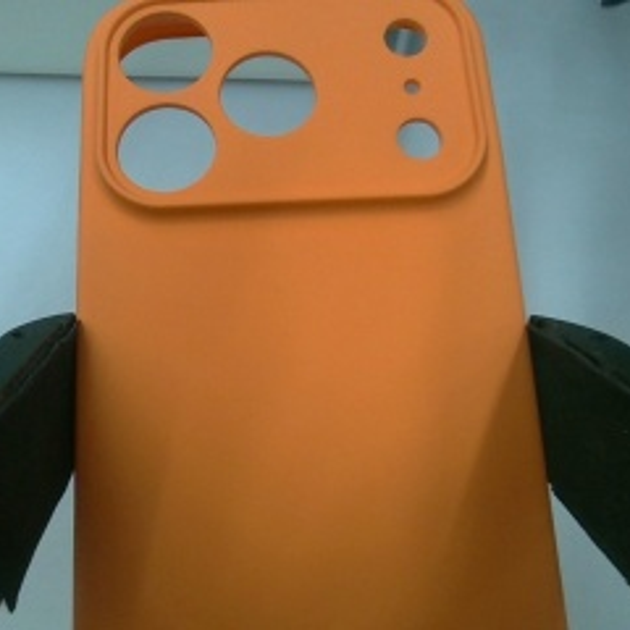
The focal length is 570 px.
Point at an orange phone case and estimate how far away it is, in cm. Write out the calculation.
Position in the image: (313, 489)
Edges: (80, 315), (523, 315)
Apparent span = 523 - 80 = 443 px
True span: about 6.6 cm
Depth = focal length * true span / apparent span = 570 * 6.6 / 443 = 8.5 cm
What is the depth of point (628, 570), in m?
0.067
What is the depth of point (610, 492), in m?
0.070
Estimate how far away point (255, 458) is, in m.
0.079
